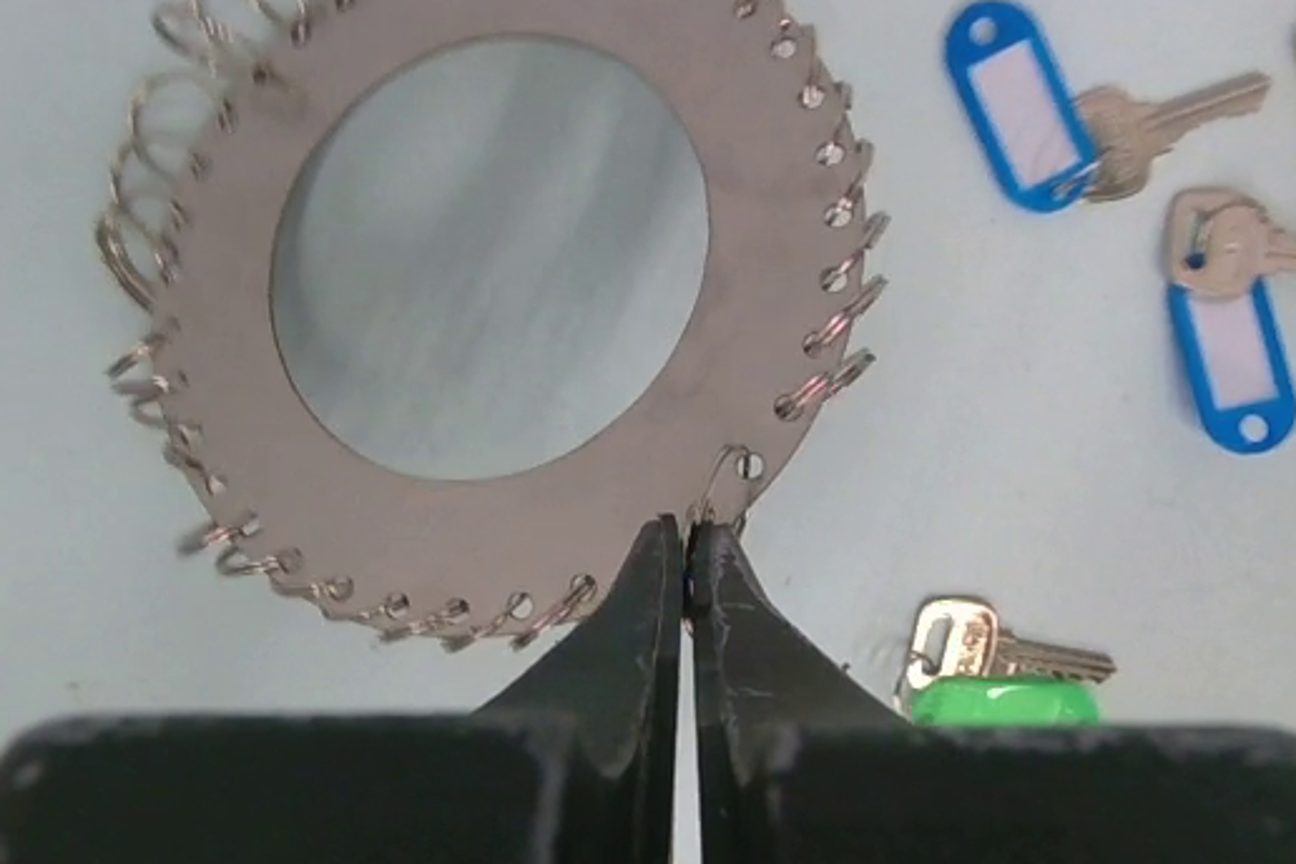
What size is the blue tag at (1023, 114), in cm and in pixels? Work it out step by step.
Real size ≈ 4.9 cm
Opposite edges: (972, 7), (1067, 206)
Size in pixels = sqrt((1067 - 972)^2 + (206 - 7)^2) = 221 px
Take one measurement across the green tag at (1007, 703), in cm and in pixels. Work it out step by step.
Real size ≈ 4.7 cm
Opposite edges: (910, 703), (1096, 703)
Size in pixels = 1096 - 910 = 186 px
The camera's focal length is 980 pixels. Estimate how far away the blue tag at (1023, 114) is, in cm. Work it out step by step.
Depth = focal length * real size / size in pixels = 980 * 4.9 / 221 = 21.7 cm
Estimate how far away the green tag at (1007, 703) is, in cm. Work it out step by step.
Depth = focal length * real size / size in pixels = 980 * 4.7 / 186 = 24.8 cm
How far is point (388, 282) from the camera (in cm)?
21.1
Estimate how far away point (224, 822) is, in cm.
3.3
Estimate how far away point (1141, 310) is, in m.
0.230
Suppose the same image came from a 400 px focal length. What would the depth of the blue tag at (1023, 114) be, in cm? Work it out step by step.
Depth = focal length * real size / size in pixels = 400 * 4.9 / 221 = 8.9 cm
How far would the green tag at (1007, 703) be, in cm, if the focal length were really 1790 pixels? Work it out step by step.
Depth = focal length * real size / size in pixels = 1790 * 4.7 / 186 = 45.2 cm
